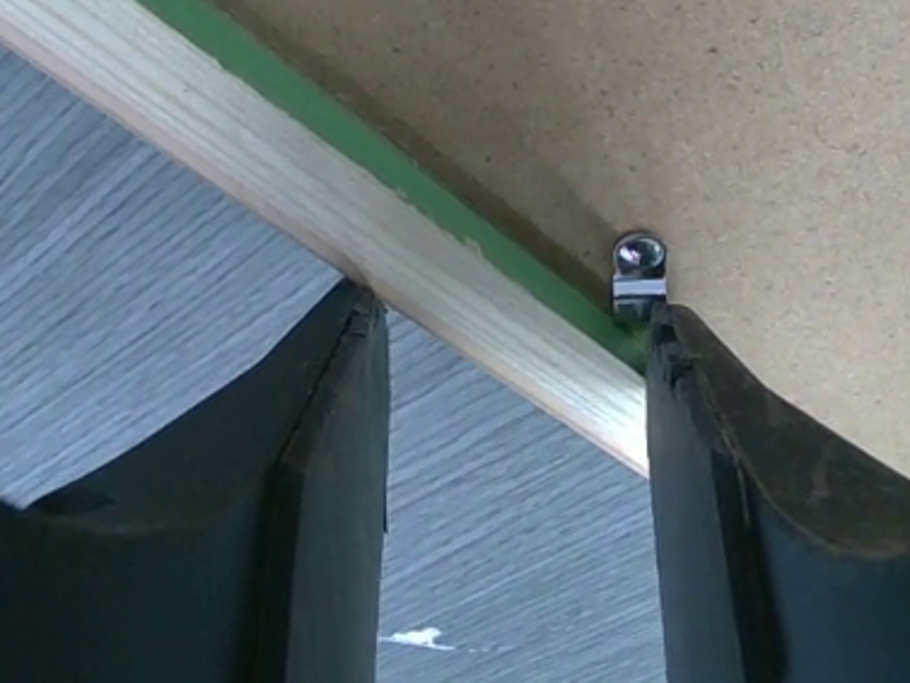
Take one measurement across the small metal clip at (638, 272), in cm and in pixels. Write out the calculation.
Physical span ≈ 1.3 cm
Edges: (638, 232), (638, 322)
Span in pixels = 322 - 232 = 90 px
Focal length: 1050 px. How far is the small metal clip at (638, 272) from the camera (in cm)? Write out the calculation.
Distance from the camera = focal length * physical span / span in pixels = 1050 * 1.3 / 90 = 15.2 cm
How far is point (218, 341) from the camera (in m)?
0.174
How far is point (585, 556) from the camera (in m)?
0.216
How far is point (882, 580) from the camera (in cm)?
4.6
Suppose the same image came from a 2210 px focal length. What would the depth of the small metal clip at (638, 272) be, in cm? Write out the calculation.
Distance from the camera = focal length * physical span / span in pixels = 2210 * 1.3 / 90 = 31.9 cm
